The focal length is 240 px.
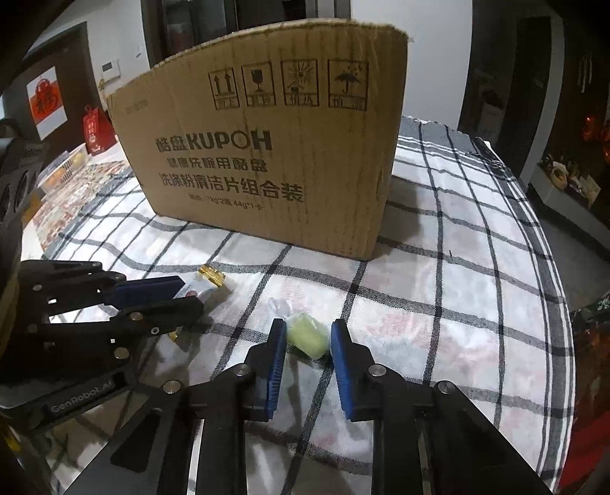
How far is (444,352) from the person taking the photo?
122 millimetres

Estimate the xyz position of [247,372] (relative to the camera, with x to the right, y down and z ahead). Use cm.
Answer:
(-2.2, 3.9, 7.6)

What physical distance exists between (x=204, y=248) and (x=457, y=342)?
0.671 ft

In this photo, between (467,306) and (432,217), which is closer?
(467,306)

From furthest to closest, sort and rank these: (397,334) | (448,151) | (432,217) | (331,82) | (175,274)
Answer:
1. (448,151)
2. (432,217)
3. (175,274)
4. (397,334)
5. (331,82)

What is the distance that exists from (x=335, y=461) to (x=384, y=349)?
72 mm

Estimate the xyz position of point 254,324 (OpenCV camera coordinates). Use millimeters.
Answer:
(-34, 39, 143)

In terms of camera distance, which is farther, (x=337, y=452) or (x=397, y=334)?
(x=397, y=334)

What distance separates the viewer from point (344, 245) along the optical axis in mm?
160

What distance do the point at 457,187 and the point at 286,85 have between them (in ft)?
0.791

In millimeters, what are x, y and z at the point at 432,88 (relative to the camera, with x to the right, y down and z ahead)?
(609, -858, 798)

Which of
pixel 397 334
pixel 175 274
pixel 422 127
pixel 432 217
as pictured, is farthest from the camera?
pixel 422 127

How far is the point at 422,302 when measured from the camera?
0.475ft

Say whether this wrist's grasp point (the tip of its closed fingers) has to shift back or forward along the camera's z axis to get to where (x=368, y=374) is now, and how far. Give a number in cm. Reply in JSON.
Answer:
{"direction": "back", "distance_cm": 5.4}

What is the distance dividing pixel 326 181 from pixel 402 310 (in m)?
0.094

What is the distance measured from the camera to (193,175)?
0.152m

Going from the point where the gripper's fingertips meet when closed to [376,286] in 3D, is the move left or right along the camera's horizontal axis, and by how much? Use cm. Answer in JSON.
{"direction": "right", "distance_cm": 4.5}

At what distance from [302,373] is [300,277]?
67 millimetres

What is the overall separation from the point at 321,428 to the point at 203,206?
18.2 cm

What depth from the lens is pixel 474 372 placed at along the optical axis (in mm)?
109

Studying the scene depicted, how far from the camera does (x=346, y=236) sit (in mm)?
151

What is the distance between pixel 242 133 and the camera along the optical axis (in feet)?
0.367

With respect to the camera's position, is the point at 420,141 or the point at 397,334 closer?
the point at 397,334

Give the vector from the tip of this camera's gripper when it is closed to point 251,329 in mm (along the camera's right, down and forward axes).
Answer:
(-37, 6, 11)

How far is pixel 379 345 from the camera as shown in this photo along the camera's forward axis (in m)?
0.130

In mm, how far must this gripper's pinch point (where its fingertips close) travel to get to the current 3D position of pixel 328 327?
16

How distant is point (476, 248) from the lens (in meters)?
0.171
